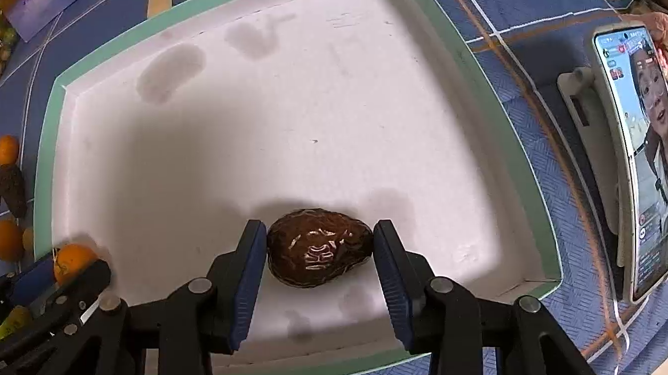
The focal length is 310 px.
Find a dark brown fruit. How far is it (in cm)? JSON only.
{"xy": [313, 244], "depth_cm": 11.5}
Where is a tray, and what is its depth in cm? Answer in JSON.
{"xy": [322, 80], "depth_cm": 17.6}
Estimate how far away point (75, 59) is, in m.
0.23
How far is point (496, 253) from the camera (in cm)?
12.8
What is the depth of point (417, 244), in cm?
13.6
